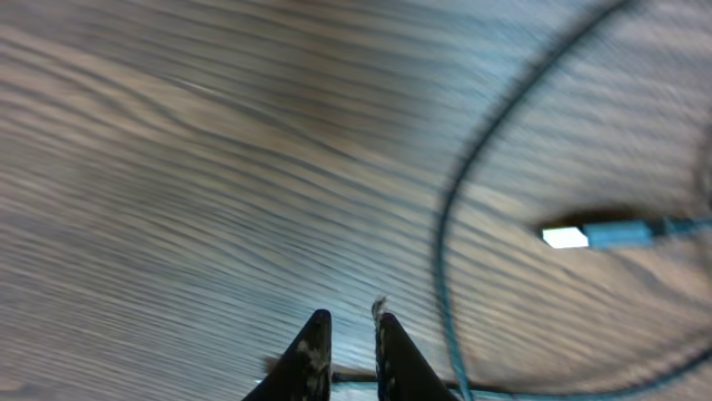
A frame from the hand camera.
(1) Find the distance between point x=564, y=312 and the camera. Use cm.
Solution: approx. 15.3 cm
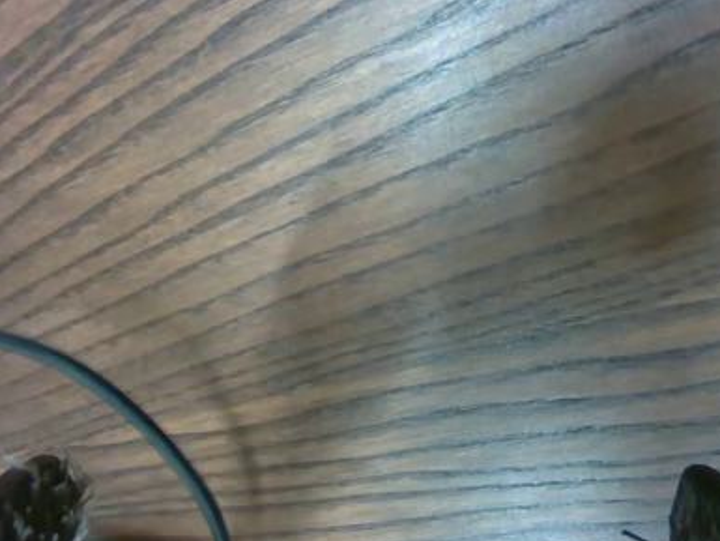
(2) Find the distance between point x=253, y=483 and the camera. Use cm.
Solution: approx. 18.2 cm
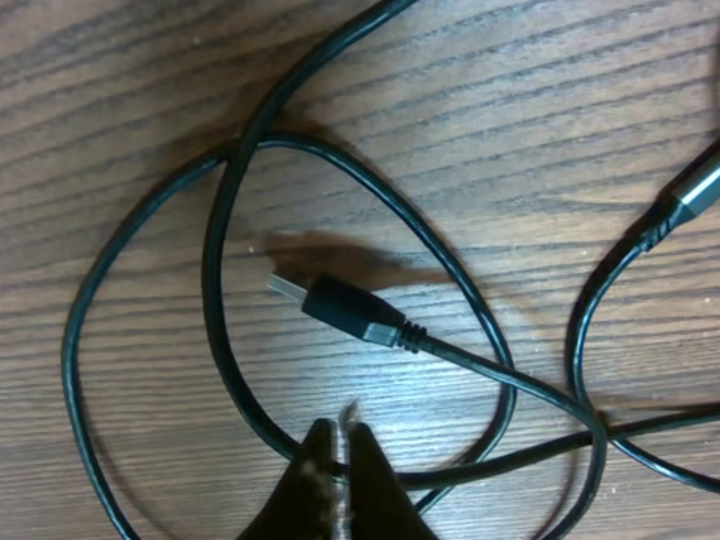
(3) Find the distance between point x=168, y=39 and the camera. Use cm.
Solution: approx. 11.9 cm
